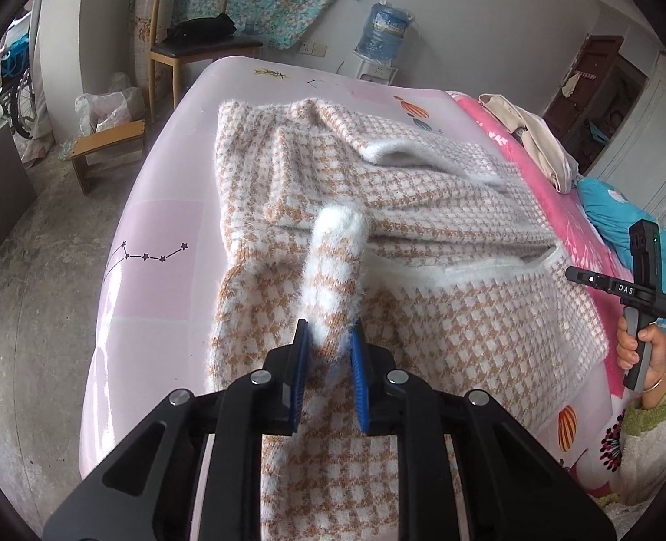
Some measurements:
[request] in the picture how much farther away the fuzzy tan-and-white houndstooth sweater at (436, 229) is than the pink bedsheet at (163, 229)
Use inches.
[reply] 1.1 in
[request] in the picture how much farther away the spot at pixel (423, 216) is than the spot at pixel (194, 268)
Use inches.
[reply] 1.8 in
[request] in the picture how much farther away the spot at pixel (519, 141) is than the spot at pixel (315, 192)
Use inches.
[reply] 12.3 in
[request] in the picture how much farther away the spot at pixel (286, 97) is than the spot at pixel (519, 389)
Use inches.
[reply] 7.1 in
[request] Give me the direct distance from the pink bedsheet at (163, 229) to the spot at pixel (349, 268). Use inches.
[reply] 5.3 in
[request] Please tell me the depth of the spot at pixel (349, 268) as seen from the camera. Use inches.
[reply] 4.9 in
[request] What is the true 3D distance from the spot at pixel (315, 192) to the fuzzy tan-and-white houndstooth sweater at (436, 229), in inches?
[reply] 3.7 in
